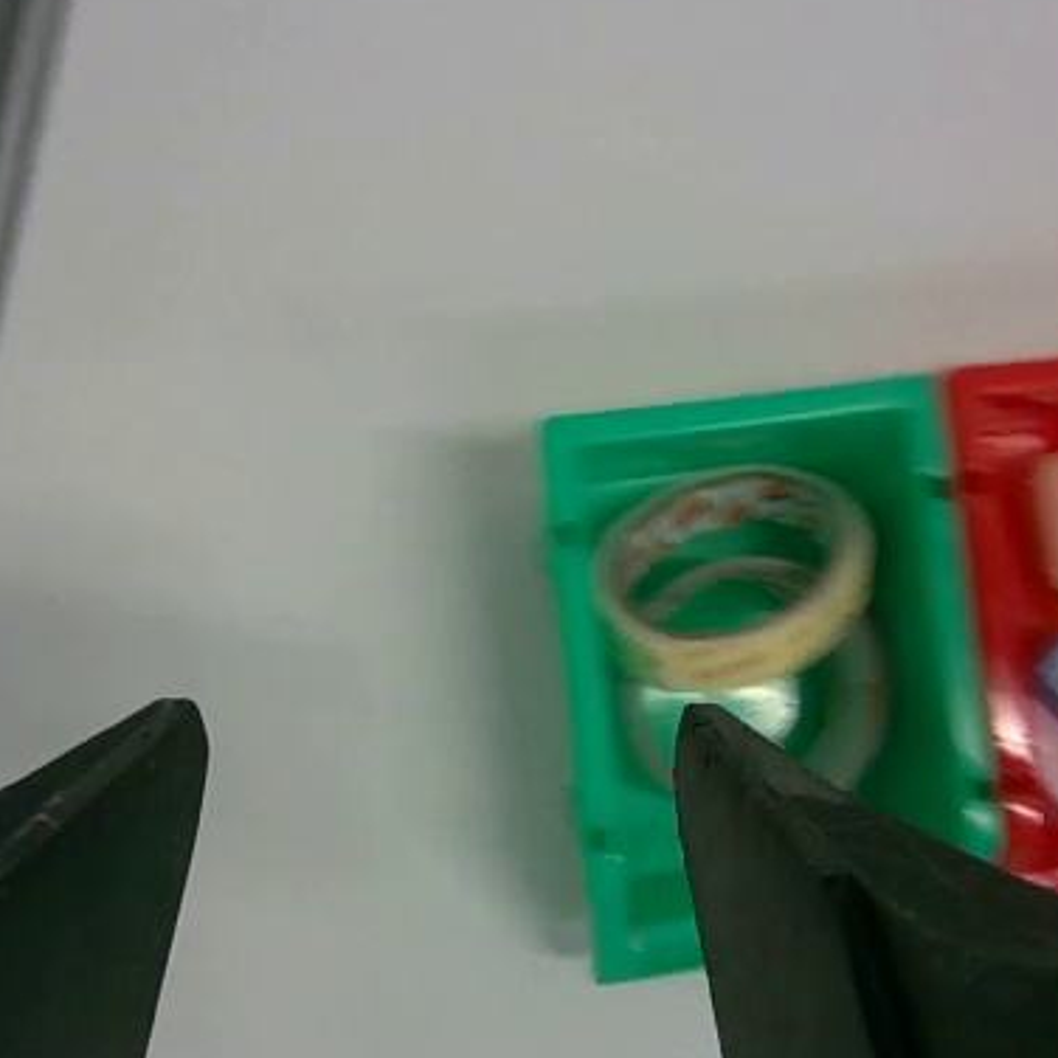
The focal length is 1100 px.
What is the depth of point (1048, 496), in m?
0.381
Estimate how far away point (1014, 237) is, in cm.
40.4
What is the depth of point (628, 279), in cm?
40.4
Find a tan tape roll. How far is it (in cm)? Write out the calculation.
Pixel: (679, 659)
Edges: (608, 621), (869, 534)
Apparent size = sqrt((869 - 608)^2 + (621 - 534)^2) = 275 px
Real size ≈ 8.6 cm
Distance from the camera = focal length * real size / apparent size = 1100 * 8.6 / 275 = 34.4 cm
